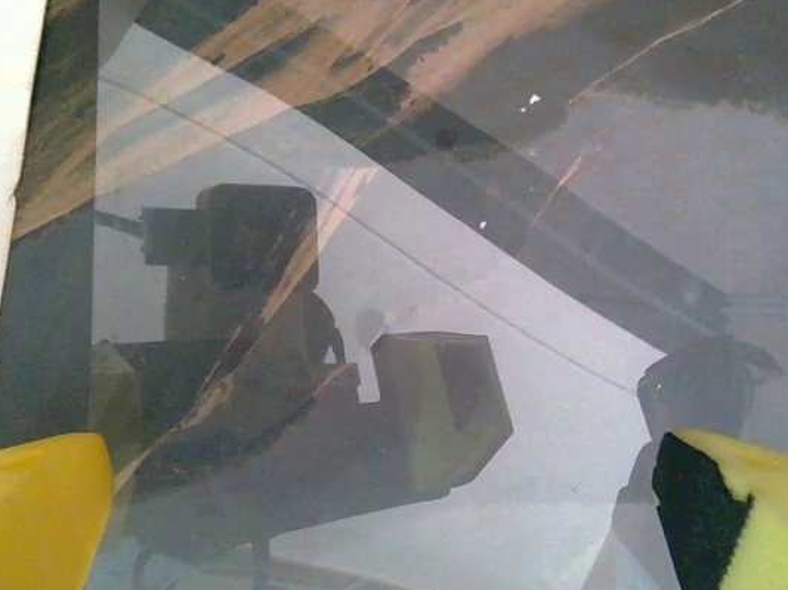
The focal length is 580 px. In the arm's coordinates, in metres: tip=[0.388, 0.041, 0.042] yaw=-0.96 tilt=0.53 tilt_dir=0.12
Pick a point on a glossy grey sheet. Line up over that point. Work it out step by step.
Glossy grey sheet: pixel (498, 187)
Going straight down, the gripper lands at: (347, 416)
Error right in the image ≈ 0.035 m
Error up in the image ≈ 0.048 m
Image right, in the arm's axes = (cos(yaw), sin(yaw)) = (cos(-0.96), sin(-0.96)) = (0.574, -0.819)
Image up, in the arm's axes = (-sin(yaw), cos(yaw)) = (0.819, 0.574)
Move = error right × image right + error up × image up = 0.035 × (0.574, -0.819) + 0.048 × (0.819, 0.574) = (0.059, -0.001) m
Goal = tip + move = (0.388, 0.041) + (0.059, -0.001) = (0.447, 0.040) m
Distance to move = √(0.059² + (-0.001)²) = 0.059 m
Lined up before the move (within 0.02 m)? 0.059 ≥ 0.02, so no
